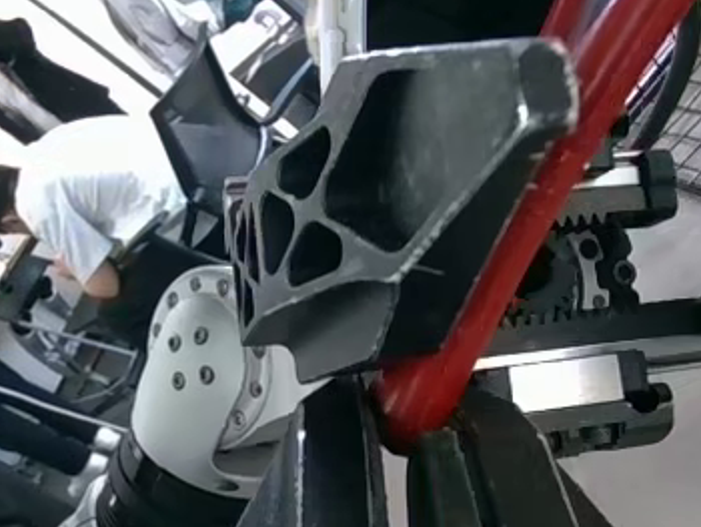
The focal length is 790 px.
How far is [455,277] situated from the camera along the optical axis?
2.84 inches

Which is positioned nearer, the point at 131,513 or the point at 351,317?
the point at 351,317

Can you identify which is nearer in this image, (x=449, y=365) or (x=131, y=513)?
(x=449, y=365)

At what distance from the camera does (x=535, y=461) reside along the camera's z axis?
71 millimetres

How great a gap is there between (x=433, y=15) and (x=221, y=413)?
130mm

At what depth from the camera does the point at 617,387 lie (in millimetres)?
122

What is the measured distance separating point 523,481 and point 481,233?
2.2 cm

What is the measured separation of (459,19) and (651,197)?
0.046 metres

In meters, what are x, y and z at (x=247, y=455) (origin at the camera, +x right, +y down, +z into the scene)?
(-0.031, 0.058, 0.234)

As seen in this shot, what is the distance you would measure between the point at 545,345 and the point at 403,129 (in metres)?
0.057

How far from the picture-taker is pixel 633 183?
13.8 centimetres

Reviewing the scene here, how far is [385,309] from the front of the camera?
75 mm

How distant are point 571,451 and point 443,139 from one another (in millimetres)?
75

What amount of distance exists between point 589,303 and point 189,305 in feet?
0.445

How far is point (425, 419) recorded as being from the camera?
78 millimetres

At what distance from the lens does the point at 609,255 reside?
13.3 centimetres

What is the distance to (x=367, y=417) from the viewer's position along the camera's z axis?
0.255 feet

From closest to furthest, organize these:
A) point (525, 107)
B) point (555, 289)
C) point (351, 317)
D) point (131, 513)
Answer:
point (525, 107)
point (351, 317)
point (555, 289)
point (131, 513)

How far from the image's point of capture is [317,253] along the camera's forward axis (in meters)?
0.085

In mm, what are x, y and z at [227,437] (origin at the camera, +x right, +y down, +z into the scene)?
(-36, 51, 227)

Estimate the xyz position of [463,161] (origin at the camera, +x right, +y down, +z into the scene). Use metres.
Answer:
(0.009, -0.008, 0.066)

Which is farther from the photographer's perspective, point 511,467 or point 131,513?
point 131,513

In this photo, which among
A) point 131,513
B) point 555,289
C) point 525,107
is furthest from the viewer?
point 131,513
